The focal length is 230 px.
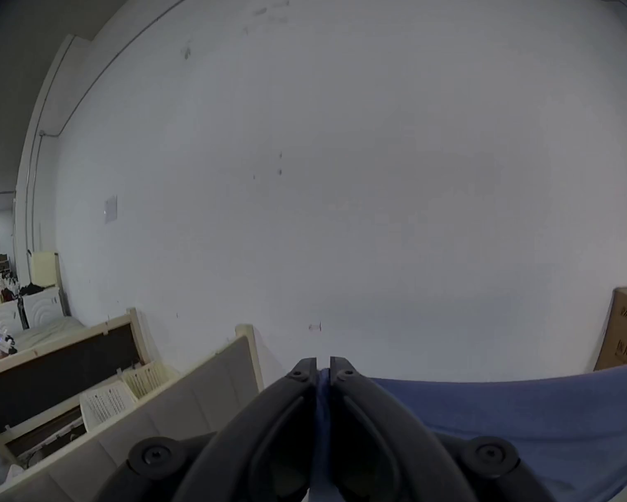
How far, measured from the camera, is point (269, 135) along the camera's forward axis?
76.4cm

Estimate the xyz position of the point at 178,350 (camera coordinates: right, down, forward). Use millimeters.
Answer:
(-714, 514, 1034)

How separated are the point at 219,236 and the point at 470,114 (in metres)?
0.980

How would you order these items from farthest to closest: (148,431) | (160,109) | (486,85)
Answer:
1. (160,109)
2. (486,85)
3. (148,431)

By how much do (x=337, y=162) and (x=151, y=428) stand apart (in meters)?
0.891

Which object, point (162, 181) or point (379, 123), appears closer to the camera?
point (379, 123)

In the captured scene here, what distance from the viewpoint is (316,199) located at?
73.2cm

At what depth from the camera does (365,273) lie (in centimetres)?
70.3

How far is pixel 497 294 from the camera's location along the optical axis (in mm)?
572

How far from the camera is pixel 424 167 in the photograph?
24.27 inches

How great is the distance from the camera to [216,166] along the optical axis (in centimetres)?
84.7

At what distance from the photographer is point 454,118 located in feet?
1.856

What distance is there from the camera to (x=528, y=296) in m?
0.533

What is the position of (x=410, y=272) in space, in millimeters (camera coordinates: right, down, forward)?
(289, 63, 659)

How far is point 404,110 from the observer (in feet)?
2.016

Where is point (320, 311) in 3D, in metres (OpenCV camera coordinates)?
(0.024, 0.202, 0.763)

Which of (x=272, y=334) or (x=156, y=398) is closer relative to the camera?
(x=156, y=398)

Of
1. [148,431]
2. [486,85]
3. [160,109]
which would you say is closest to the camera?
[148,431]

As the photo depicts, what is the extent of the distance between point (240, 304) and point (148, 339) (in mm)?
830

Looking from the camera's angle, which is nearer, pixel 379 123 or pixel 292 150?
pixel 379 123

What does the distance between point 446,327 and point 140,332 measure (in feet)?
5.119

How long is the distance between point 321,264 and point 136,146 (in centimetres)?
127.4

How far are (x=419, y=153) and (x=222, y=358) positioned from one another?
2.882 feet
